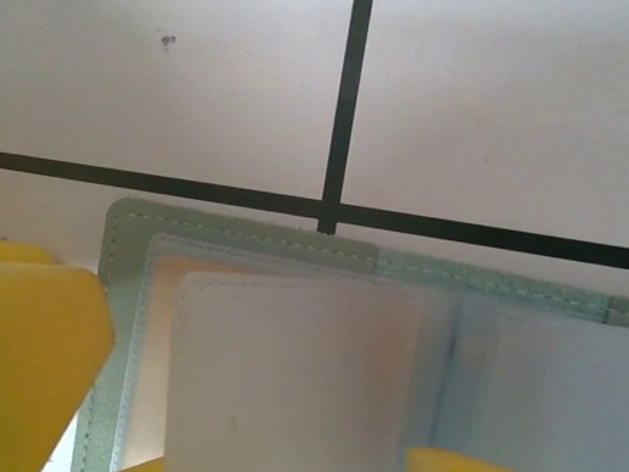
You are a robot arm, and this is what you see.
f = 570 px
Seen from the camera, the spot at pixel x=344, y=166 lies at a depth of 118 millimetres.
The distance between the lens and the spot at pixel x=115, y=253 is 128 millimetres.
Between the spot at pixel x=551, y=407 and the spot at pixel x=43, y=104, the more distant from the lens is the spot at pixel x=43, y=104.
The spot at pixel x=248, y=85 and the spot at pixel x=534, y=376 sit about 83 millimetres from each other.
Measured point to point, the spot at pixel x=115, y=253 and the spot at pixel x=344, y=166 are 56 millimetres apart.
